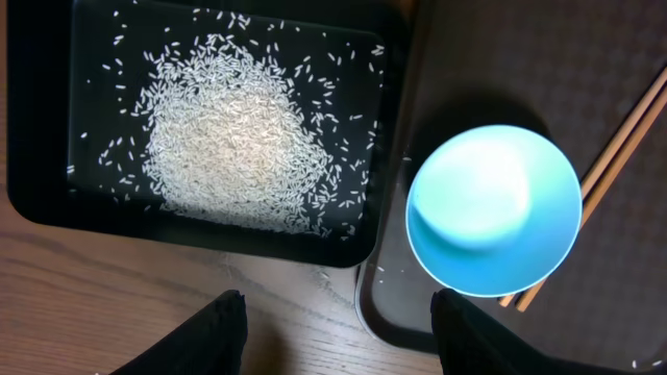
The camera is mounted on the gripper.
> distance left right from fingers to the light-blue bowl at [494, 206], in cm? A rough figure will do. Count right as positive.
13
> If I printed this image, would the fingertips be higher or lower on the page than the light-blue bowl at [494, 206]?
lower
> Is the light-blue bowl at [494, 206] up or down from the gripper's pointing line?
down
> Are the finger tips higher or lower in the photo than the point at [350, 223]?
lower
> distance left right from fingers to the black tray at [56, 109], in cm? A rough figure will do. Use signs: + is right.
-22
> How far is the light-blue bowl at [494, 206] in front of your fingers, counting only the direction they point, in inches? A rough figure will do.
7
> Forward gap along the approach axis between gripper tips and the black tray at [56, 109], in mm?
192
